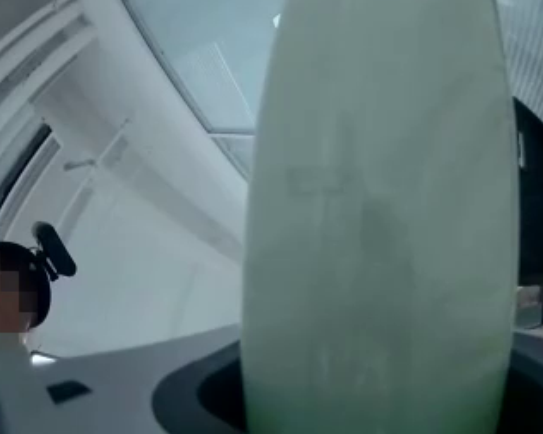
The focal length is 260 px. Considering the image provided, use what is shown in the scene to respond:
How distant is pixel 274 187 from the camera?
0.250 ft

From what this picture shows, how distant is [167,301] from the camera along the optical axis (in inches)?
112.18

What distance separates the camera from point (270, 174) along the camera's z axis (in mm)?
77

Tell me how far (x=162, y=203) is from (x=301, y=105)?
2800mm

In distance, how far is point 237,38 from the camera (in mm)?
926

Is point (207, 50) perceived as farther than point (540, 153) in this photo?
Yes

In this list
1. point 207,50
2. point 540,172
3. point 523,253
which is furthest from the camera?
point 207,50

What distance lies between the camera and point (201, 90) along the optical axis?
1314mm

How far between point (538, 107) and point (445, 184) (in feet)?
3.253

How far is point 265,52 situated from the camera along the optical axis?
926 millimetres

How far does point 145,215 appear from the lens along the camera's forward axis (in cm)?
251.5

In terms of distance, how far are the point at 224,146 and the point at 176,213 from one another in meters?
1.335

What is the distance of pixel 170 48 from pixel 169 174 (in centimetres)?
156.6

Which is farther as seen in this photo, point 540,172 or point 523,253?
point 540,172

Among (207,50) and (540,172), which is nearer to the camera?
(540,172)

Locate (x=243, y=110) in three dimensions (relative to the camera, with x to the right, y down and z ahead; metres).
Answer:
(-0.165, -0.531, 1.308)

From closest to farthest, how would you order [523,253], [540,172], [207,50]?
1. [523,253]
2. [540,172]
3. [207,50]

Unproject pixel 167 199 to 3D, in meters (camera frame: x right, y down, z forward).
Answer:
(-1.036, -0.156, 2.702)

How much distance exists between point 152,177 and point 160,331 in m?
1.537

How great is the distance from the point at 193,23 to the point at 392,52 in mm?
1209

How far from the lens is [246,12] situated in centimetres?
80.7

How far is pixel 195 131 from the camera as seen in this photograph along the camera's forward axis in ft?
5.586

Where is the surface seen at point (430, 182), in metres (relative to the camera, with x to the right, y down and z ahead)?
(0.042, -0.009, 0.059)
